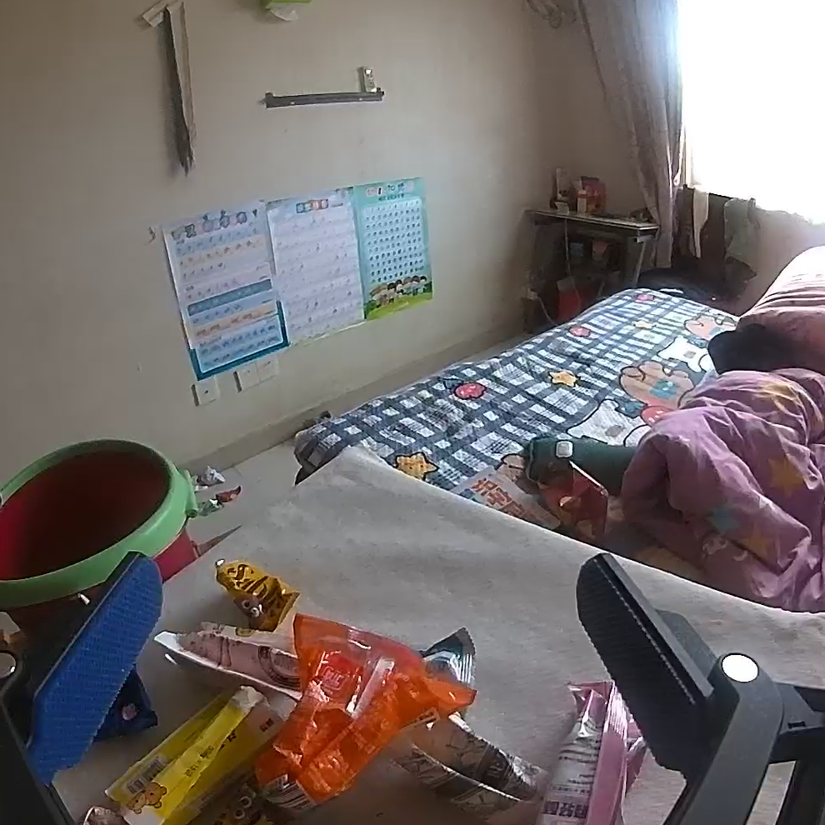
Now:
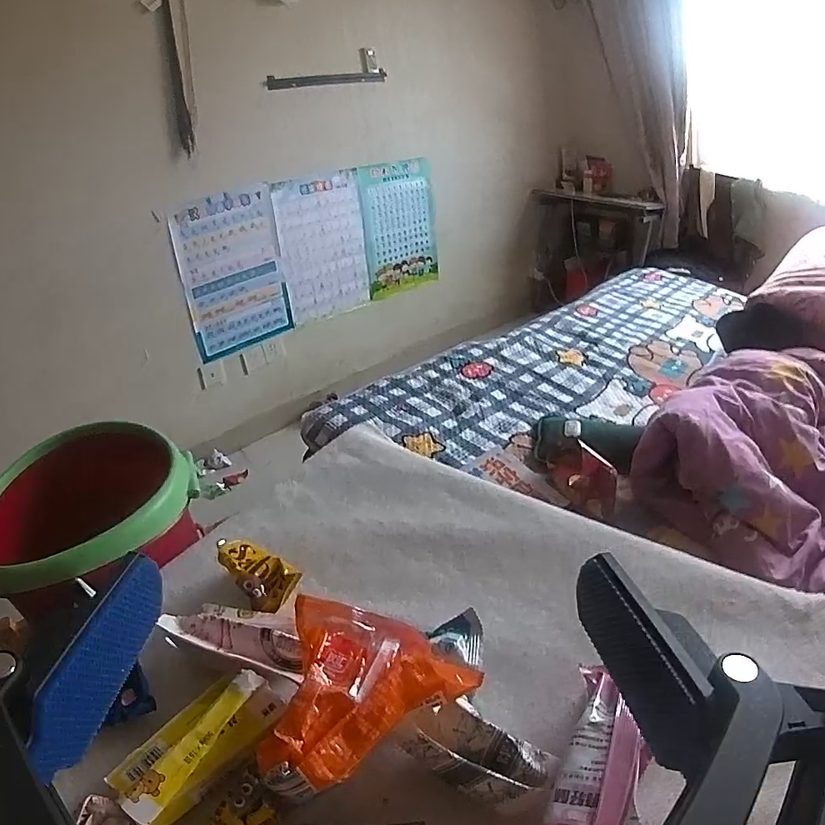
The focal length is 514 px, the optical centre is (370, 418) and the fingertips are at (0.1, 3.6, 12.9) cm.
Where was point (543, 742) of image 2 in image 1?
[533, 757]
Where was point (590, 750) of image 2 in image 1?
[578, 764]
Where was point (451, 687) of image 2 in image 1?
[444, 704]
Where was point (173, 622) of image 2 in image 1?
[173, 639]
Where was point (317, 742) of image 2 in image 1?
[315, 756]
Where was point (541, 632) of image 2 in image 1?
[530, 651]
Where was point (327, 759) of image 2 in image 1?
[324, 773]
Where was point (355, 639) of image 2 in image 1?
[351, 658]
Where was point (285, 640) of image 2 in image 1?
[283, 658]
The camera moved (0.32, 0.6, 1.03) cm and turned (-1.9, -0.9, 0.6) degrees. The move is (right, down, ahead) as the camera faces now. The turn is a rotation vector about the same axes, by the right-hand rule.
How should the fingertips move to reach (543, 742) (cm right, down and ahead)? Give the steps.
Match in image 1: (533, 757)
Lens distortion: too large to triangulate
Depth by eye ≈ 24.5 cm
Right of the camera ≈ 10.1 cm
Down from the camera ≈ 19.0 cm
From the fingertips = (right, down, depth) − fingertips = (10.1, 19.0, 24.5) − (0.1, 3.6, 12.9) = (10.0, 15.4, 11.6) cm
Would the fingertips close on that exact spot? no
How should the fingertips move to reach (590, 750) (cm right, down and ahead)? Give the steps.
Match in image 1: (578, 764)
Lens distortion: too large to triangulate
Depth by eye ≈ 19.1 cm
Right of the camera ≈ 10.5 cm
Down from the camera ≈ 15.9 cm
From the fingertips = (right, down, depth) − fingertips = (10.5, 15.9, 19.1) − (0.1, 3.6, 12.9) = (10.4, 12.3, 6.2) cm
Would the fingertips close on that exact spot? no
